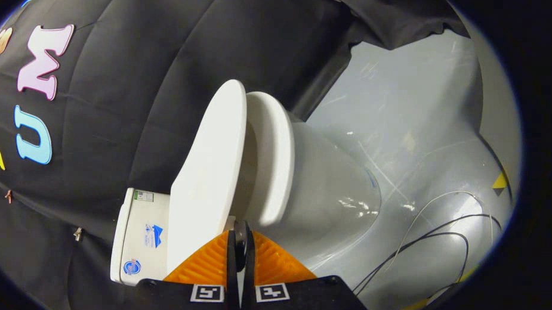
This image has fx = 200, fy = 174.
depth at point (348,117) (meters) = 0.679
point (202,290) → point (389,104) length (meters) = 0.702
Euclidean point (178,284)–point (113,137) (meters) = 0.795
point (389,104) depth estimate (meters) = 0.559
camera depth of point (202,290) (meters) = 0.059
